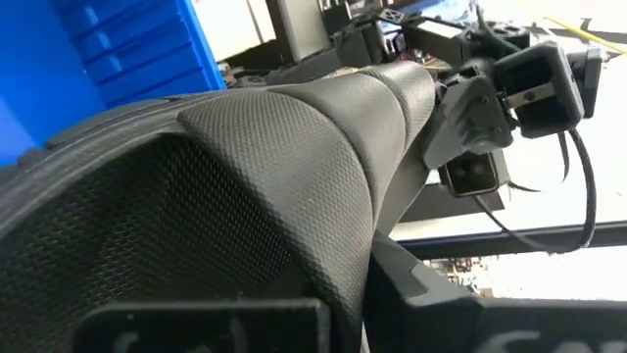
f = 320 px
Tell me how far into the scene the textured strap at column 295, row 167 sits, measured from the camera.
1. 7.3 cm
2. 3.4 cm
1.
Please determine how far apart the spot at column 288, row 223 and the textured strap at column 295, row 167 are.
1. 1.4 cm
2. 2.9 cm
1.
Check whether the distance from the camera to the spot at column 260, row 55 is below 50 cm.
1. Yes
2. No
2.
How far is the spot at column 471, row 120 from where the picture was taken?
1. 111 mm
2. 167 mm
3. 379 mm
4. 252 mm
4.
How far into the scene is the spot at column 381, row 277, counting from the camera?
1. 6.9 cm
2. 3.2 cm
1.
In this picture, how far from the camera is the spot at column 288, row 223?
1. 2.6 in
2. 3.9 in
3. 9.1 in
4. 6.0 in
1.
